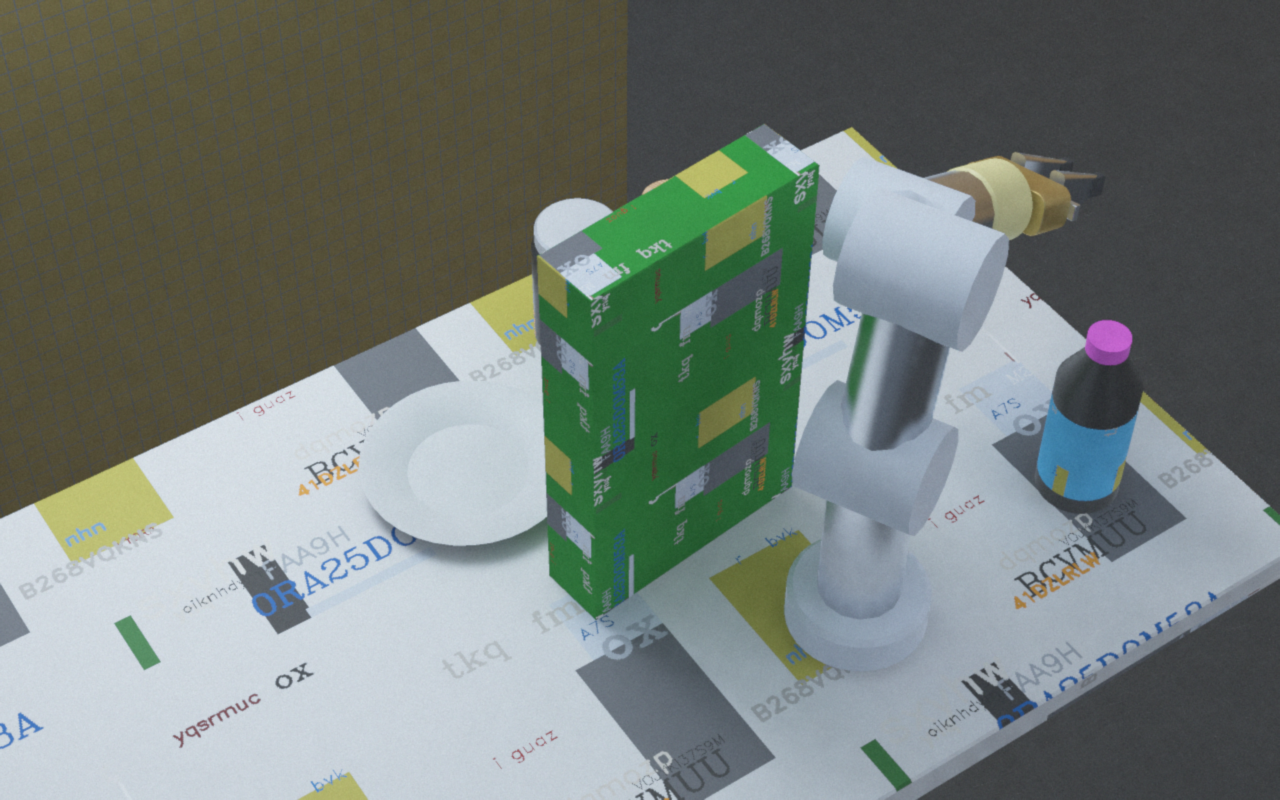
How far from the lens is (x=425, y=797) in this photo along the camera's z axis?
4.874ft

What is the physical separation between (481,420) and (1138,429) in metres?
0.49

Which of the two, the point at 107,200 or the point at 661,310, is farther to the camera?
the point at 107,200

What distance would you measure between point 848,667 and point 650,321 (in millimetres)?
303

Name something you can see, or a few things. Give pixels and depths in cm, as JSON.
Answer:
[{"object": "bottle", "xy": [1090, 422], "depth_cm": 157.7}, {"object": "plate", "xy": [458, 463], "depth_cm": 167.2}]

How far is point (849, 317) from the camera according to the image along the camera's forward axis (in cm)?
177.9

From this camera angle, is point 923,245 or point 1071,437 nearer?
point 923,245

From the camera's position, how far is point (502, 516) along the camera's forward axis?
1.63m

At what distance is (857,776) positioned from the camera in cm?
149.8

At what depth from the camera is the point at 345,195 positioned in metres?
2.16

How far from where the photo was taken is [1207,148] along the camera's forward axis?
3.12 meters

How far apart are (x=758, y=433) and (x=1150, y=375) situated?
1.37m

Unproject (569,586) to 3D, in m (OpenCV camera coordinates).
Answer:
(-0.049, 0.130, 1.588)

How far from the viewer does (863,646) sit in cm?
153.0

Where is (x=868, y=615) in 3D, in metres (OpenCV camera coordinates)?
(0.154, 0.145, 1.539)

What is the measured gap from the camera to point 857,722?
1527 millimetres

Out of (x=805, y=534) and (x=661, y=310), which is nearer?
(x=661, y=310)

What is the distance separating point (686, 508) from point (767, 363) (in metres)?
0.12
